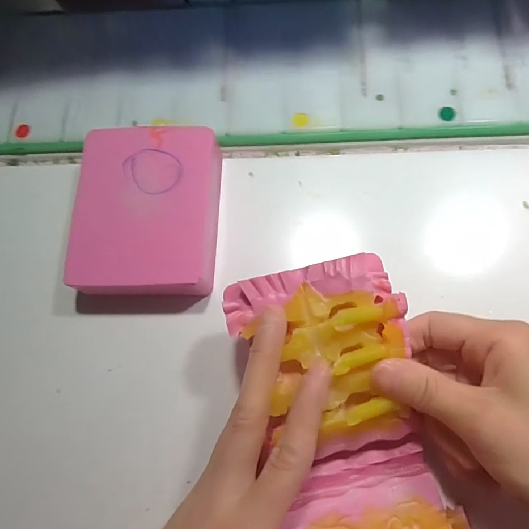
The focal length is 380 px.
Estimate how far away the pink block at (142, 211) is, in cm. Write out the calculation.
Edges: (142, 127), (142, 295)
Physical size ≈ 10.1 cm
Size in the image = 295 − 127 = 168 px
Distance from the camera = focal length × physical size ÷ size in the image = 380 × 10.1 ÷ 168 = 22.8 cm
